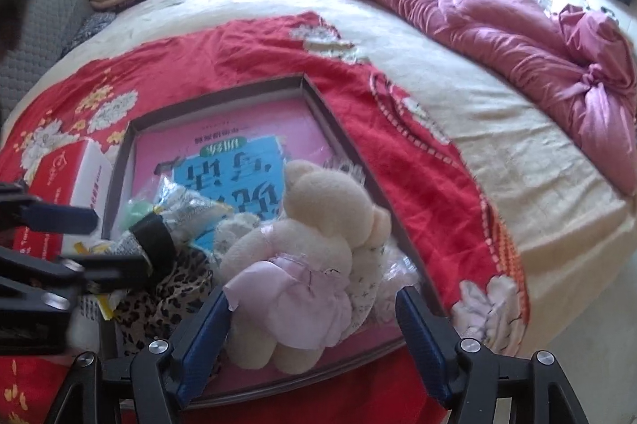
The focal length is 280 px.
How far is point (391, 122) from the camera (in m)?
0.290
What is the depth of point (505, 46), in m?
0.371
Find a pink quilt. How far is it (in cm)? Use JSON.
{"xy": [493, 12], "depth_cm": 40.9}
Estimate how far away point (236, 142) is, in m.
0.277
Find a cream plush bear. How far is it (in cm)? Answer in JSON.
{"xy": [286, 275], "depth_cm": 10.8}
